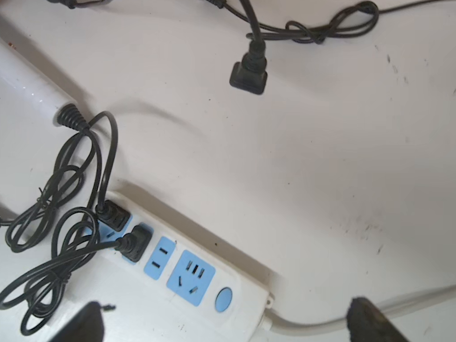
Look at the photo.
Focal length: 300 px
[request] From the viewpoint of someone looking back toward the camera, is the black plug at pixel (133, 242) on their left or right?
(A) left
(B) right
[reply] (B)
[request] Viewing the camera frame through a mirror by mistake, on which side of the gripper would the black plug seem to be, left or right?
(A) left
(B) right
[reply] (B)
